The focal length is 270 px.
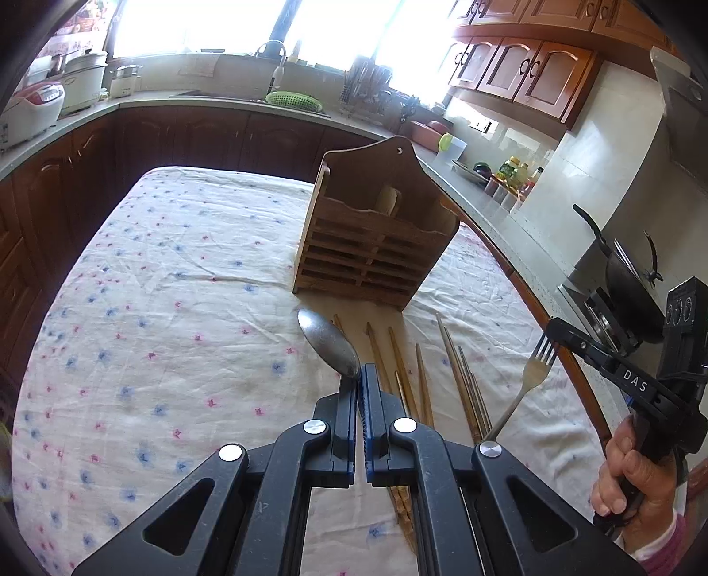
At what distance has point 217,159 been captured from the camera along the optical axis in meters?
1.008

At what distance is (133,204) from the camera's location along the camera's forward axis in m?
0.291

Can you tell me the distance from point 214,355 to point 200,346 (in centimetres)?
1.6

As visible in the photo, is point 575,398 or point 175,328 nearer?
point 175,328

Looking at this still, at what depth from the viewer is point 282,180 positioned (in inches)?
18.76

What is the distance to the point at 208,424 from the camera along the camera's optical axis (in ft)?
0.549

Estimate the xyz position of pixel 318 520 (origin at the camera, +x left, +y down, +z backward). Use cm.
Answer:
(2.8, 15.4, -14.7)

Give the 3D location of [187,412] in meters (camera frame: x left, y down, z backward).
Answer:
(0.130, 0.083, -0.165)

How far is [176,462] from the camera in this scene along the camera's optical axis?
13.6cm

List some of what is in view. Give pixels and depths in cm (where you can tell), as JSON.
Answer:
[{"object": "white cloth", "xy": [177, 310], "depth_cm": 21.9}, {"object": "steel spoon", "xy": [328, 344], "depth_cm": 10.4}, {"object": "steel fork", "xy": [533, 371]}]

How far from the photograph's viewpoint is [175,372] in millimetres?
181

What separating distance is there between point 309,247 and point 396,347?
0.457 ft

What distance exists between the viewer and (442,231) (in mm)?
275

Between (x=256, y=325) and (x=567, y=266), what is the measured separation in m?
0.910

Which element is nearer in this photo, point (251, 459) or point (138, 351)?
point (251, 459)

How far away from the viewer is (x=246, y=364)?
0.216 meters

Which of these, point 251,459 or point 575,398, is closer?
point 251,459

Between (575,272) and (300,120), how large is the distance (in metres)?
1.232
